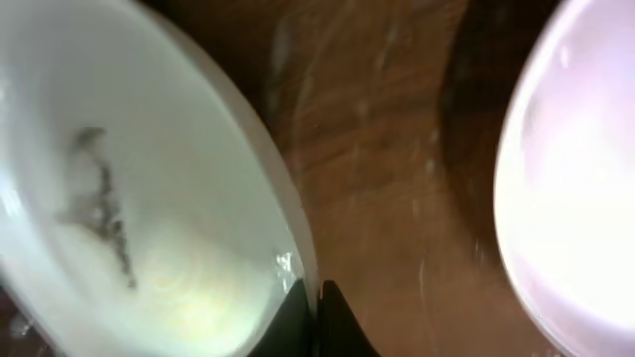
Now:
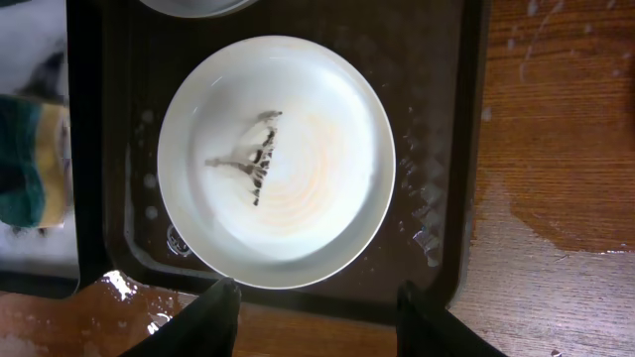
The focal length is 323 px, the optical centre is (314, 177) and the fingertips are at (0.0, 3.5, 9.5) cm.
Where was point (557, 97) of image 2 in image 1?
[366, 215]
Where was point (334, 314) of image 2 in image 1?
out of view
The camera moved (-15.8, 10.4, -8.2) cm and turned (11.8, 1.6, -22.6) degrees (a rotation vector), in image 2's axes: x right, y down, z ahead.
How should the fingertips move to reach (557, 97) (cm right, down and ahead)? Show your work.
Match in image 1: (366, 215)
Lens distortion: small
With the camera's turn undone = (366, 215) rotated by (-11.8, -1.6, 22.6) degrees = (327, 300)
Disparity in x = 327 - 557 = -230 px
Pixels from centre = 327 - 314 = 13 px
Depth = (focal length * move right - pixels from centre * move ahead) / disparity = (323 * (-15.8) - 13 * (-8.2)) / (-230) = (-5103.4 - (-106.6)) / (-230) = -4996.8 / (-230) = 21.7 cm
Right of the camera ~ 16.5 cm
Down from the camera ~ -5.4 cm
Offset = (right, down, depth) - fingertips = (16.5, -5.4, 21.7) - (0.0, 3.5, 9.5) = (16.5, -8.9, 12.2) cm
Between the fingers? no
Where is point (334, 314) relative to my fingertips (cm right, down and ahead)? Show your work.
Match in image 1: out of view, so can't triangulate
Estimated depth ~ 24.6 cm
Right of the camera = (x - centre x) * depth / focal length = (334 - 314) * 24.6 / 323 = 1.5 cm
Down from the camera = (y - centre y) * depth / focal length = (314 - 177) * 24.6 / 323 = 10.4 cm
Offset = (right, down, depth) - fingertips = (1.5, 10.4, 24.6) - (0.0, 3.5, 9.5) = (1.5, 6.9, 15.1) cm
Between the fingers? no
